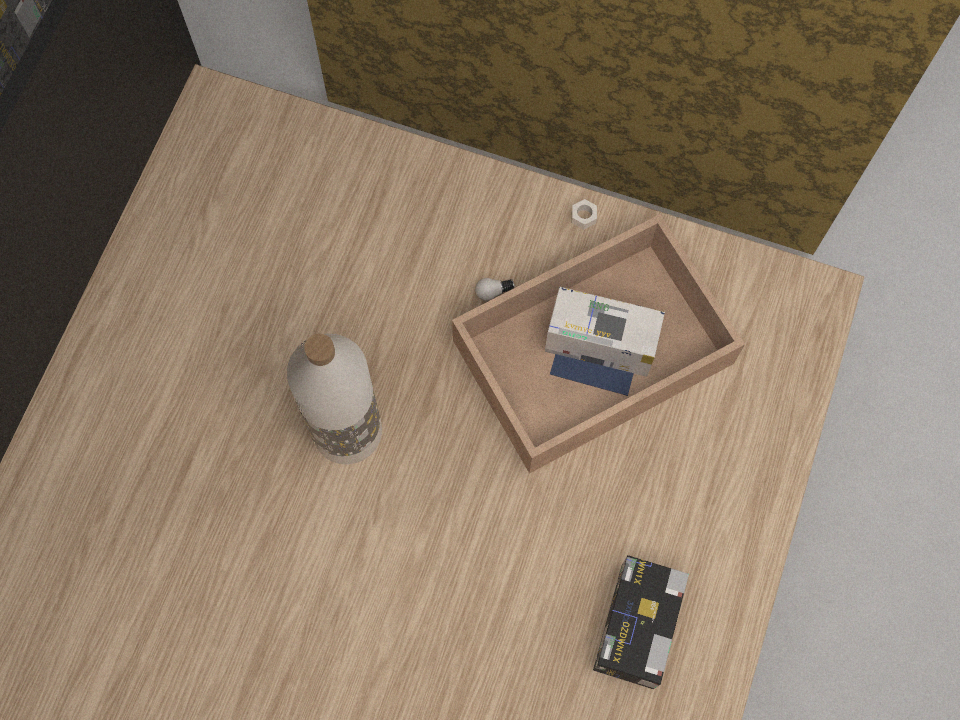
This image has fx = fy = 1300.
- How far into the scene is the bulb at (492, 288), counting from the camera in feet?
- I'd estimate 5 ft.
- is the box at (604, 331) thinner than 0.63 ft across
Write 1 for yes and 0 for no.
- 1
- Give the depth of the nut at (585, 207) relative to the camera. [feet]
- It's about 6 ft away.
